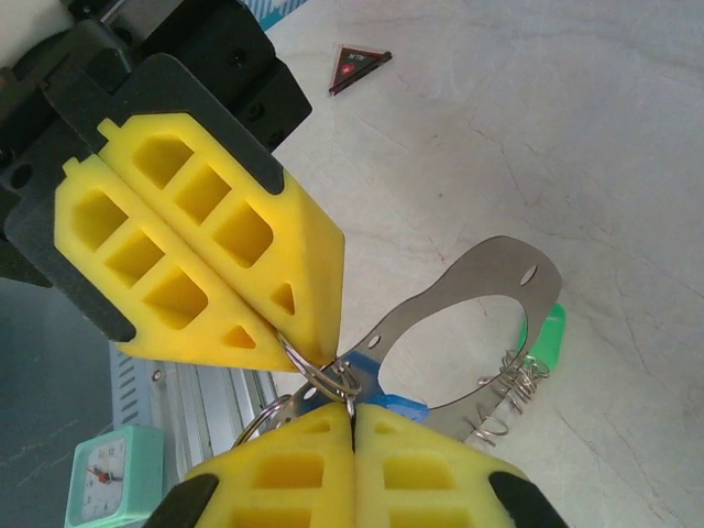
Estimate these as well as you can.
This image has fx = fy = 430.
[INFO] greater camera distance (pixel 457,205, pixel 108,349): pixel 108,349
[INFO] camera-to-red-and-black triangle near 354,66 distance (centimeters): 43.1
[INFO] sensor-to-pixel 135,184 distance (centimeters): 8.8
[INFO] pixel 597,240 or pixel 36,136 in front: pixel 36,136
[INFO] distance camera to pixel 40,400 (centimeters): 41.0
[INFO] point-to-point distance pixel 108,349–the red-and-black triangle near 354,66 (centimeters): 36.3
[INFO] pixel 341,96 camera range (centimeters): 42.9
